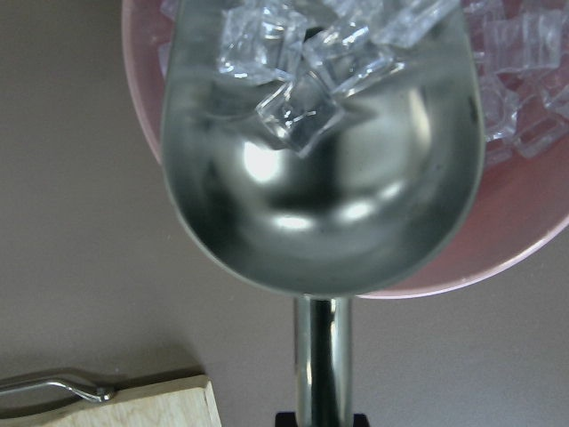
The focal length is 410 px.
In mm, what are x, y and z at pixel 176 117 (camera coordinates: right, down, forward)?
(-34, -29, 127)

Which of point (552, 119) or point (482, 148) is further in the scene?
point (552, 119)

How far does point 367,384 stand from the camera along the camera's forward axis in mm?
271

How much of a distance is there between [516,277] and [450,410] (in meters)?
0.10

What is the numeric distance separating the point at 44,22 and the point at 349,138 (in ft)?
0.70

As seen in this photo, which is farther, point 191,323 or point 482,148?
point 191,323

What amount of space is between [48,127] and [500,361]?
32.3 centimetres

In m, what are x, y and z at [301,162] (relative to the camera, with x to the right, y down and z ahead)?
(0.005, -0.017, 0.137)

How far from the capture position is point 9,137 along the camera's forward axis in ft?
0.82

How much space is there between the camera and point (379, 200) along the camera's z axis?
0.13m

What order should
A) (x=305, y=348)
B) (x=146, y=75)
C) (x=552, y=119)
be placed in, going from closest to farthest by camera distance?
(x=305, y=348)
(x=146, y=75)
(x=552, y=119)

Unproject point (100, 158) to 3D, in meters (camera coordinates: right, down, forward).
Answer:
(-0.113, -0.033, 0.252)

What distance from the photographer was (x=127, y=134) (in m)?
0.25

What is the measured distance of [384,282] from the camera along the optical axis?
11.9 centimetres

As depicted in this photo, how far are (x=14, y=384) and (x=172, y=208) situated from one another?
15.4 centimetres

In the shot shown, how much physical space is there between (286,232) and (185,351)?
174 mm

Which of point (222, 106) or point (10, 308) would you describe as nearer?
point (222, 106)

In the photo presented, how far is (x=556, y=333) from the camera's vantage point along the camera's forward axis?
269 millimetres

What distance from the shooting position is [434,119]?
13.1cm

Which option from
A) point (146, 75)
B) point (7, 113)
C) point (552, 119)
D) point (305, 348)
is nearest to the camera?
point (305, 348)

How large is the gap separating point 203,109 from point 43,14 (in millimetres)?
180

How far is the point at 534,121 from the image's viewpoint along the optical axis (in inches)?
7.26

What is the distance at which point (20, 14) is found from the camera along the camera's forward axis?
0.24 m
